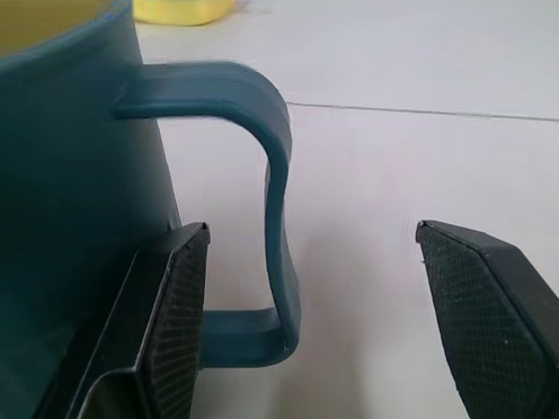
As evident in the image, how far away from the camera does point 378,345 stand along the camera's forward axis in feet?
0.45

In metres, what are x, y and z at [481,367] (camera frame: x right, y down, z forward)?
(0.033, 0.025, 0.071)

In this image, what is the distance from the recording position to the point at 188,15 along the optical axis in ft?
1.29

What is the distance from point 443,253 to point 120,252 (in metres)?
0.06

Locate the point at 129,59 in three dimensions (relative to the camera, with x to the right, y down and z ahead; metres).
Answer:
(-0.025, -0.025, 0.073)

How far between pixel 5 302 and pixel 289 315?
0.180 ft

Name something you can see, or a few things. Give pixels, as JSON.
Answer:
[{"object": "mug", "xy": [16, 205]}]

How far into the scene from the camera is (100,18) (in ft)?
0.22

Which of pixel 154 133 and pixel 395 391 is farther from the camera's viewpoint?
pixel 395 391

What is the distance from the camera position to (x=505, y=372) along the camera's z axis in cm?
6.5

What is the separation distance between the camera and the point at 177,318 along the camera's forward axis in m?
0.07

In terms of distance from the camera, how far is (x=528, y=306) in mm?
63

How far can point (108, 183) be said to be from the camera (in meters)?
0.07

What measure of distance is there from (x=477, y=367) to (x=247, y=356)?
2.14 inches

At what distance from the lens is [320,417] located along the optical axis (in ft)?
0.39

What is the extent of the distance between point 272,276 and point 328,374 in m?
0.06

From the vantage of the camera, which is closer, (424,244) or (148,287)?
(148,287)
